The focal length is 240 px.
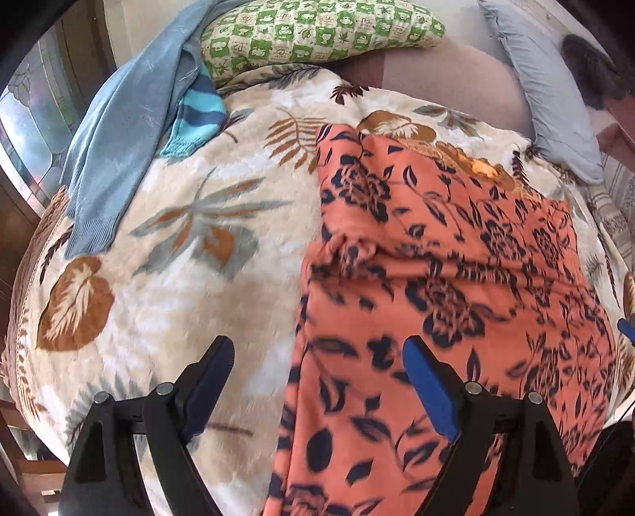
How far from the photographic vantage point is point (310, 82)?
0.356 meters

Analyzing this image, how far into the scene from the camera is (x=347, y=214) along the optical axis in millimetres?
186

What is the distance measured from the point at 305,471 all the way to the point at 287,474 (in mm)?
12

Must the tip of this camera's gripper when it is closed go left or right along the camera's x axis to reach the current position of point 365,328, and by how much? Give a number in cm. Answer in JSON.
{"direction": "right", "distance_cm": 3.4}

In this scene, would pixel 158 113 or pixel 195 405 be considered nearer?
pixel 195 405

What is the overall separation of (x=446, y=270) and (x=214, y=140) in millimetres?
326

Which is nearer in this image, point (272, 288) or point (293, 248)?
point (272, 288)

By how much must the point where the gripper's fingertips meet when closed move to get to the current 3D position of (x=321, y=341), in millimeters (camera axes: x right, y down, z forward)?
(3, 10, 27)

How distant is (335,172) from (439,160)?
16.4 centimetres

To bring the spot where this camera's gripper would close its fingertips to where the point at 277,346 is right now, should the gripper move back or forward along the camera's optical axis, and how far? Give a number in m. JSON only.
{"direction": "forward", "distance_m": 0.035}

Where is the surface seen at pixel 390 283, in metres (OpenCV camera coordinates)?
(0.057, 0.008, 0.184)

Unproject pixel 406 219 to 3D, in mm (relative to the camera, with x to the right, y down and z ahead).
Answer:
(87, -52, 220)

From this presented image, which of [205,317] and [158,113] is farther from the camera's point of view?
[158,113]

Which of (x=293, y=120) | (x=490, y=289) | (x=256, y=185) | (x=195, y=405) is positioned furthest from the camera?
(x=293, y=120)

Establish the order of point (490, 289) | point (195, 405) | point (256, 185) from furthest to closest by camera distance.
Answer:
point (256, 185) → point (490, 289) → point (195, 405)

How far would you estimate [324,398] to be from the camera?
0.143 m

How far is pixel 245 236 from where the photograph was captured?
0.694 ft

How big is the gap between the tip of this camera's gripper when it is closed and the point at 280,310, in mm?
57

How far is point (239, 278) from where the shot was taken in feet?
0.600

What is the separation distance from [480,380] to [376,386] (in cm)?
9.1

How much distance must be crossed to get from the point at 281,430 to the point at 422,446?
0.102 m

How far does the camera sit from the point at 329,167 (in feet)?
0.743

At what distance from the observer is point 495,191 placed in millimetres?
257

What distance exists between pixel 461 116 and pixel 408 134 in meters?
0.194

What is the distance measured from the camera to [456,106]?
41.7 centimetres

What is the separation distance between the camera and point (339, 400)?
0.468ft

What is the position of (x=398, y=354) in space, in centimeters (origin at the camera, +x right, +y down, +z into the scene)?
(5.7, 5.7, 15.8)
